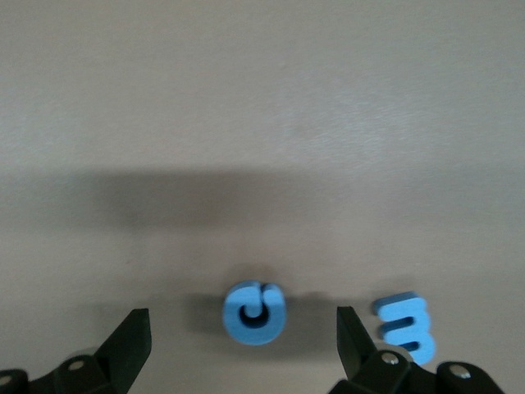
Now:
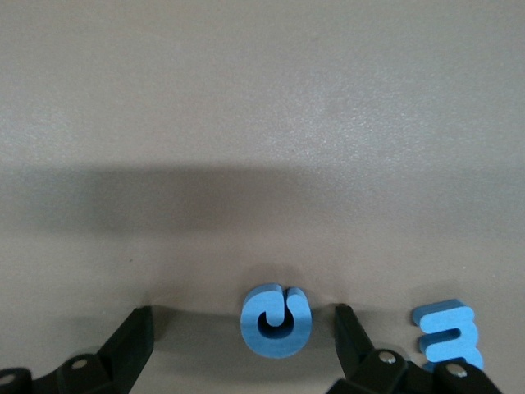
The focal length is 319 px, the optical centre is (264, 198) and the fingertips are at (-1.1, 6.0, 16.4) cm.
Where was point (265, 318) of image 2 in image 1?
[244, 310]
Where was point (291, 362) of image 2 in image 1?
[270, 349]
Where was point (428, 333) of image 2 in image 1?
[387, 321]
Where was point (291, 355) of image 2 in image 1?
[268, 342]
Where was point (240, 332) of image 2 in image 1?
[224, 323]
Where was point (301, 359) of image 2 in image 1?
[278, 345]
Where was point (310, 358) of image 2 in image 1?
[286, 345]
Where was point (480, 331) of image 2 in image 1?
[432, 318]
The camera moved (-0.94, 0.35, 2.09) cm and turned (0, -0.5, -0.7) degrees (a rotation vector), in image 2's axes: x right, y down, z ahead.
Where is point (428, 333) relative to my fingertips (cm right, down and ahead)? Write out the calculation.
Same point in image 1: (387, 321)
Lens distortion: small
Corrected for the turn = (387, 321) rotated by (0, 0.5, 0.7) degrees = (389, 323)
Disparity in x = 389 - 428 = -39 px
Pixels from centre = 389 - 264 = 125 px
Depth = (focal length * move right - pixels from centre * move ahead) / disparity = (319 * (-0.94) - 125 * 2.09) / (-39) = (-299.86 - 261.25) / (-39) = -561.11 / (-39) = 14.4 cm
Right of the camera = (x - centre x) * depth / focal length = (428 - 264) * 14.4 / 319 = 7.4 cm
Down from the camera = (y - centre y) * depth / focal length = (333 - 198) * 14.4 / 319 = 6.1 cm
Offset = (right, down, depth) - fingertips = (7.4, 6.1, 14.4) - (-1.1, 6.0, 16.4) = (8.5, 0.1, -2.0) cm
Between the fingers? no
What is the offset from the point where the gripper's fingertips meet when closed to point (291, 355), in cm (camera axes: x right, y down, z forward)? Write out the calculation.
Same point in image 1: (268, 342)
Lens distortion: small
Corrected for the turn = (268, 342) rotated by (0, 0.5, 0.7) degrees = (269, 342)
Disparity in x = 269 - 291 = -22 px
Pixels from centre = 269 - 264 = 5 px
Depth = (focal length * move right - pixels from centre * move ahead) / disparity = (319 * (-0.94) - 5 * 2.09) / (-22) = (-299.86 - 10.45) / (-22) = -310.31 / (-22) = 14.1 cm
Right of the camera = (x - centre x) * depth / focal length = (291 - 264) * 14.1 / 319 = 1.2 cm
Down from the camera = (y - centre y) * depth / focal length = (355 - 198) * 14.1 / 319 = 6.9 cm
Offset = (right, down, depth) - fingertips = (1.2, 6.9, 14.1) - (-1.1, 6.0, 16.4) = (2.3, 0.9, -2.3) cm
Between the fingers? maybe
